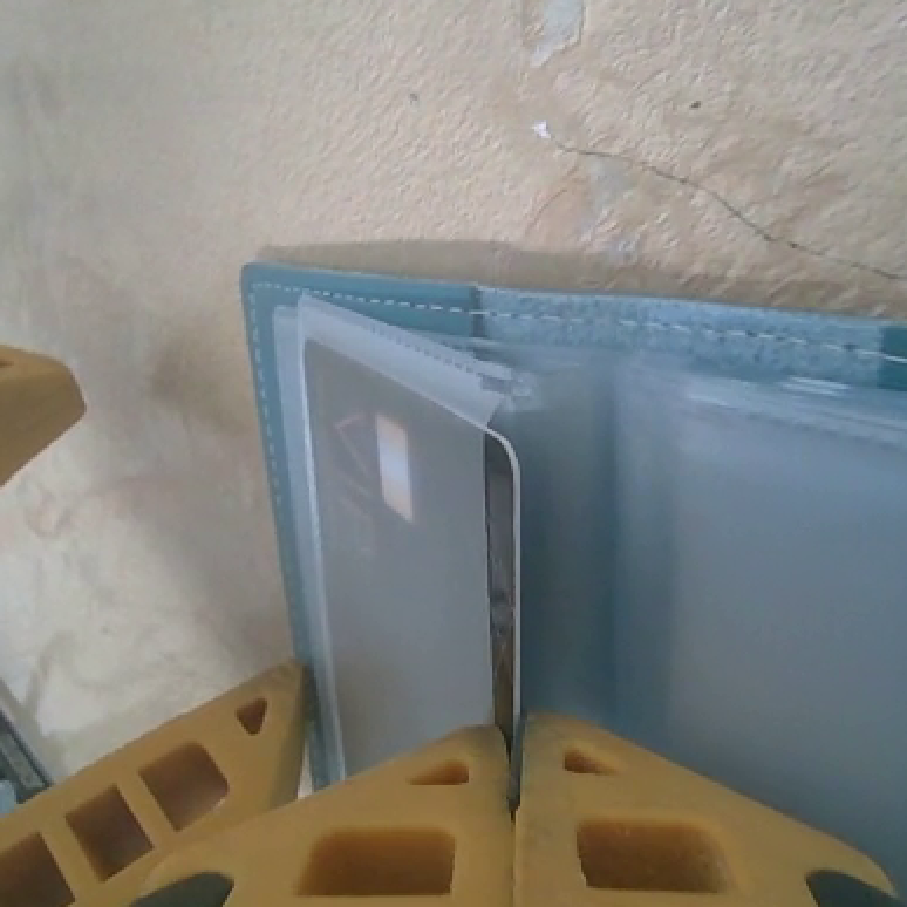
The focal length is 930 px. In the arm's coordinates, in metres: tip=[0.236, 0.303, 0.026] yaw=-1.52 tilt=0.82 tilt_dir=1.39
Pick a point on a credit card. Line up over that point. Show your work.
Credit card: pixel (385, 580)
Where the gripper would land: (608, 713)
Error right in the image ≈ -0.042 m
Error up in the image ≈ 0.001 m
Image right, in the arm's axes = (cos(yaw), sin(yaw)) = (cos(-1.52), sin(-1.52)) = (0.051, -0.999)
Image up, in the arm's axes = (-sin(yaw), cos(yaw)) = (0.999, 0.051)
Move = error right * image right + error up * image up = -0.042 * (0.051, -0.999) + 0.001 * (0.999, 0.051) = (-0.001, 0.042) m
Target = tip + move = (0.236, 0.303) + (-0.001, 0.042) = (0.235, 0.345) m
Length of the move = sqrt((-0.001)^2 + 0.042^2) = 0.042 m
Lined up already (within 0.02 m)? 0.042 >= 0.02, so no
